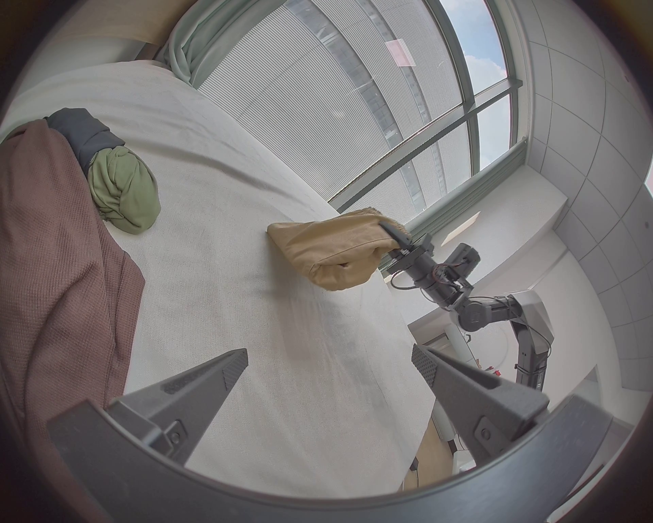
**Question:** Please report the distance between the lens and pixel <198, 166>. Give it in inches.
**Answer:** Measured from the camera, pixel <198, 166> is 11.8 inches away.

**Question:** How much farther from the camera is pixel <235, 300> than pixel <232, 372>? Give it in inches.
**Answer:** With pixel <232, 372> set to zero depth, pixel <235, 300> sits at 6.1 inches.

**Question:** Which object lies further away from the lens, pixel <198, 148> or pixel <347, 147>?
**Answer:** Depth comparison of pixel <198, 148> and pixel <347, 147>: the farther is pixel <347, 147>.

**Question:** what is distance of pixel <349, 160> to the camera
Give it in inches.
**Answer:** The image puts pixel <349, 160> at a depth of 49.9 inches.

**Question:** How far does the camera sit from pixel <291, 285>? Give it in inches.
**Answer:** Along the camera's viewing axis, pixel <291, 285> is 14.1 inches out.

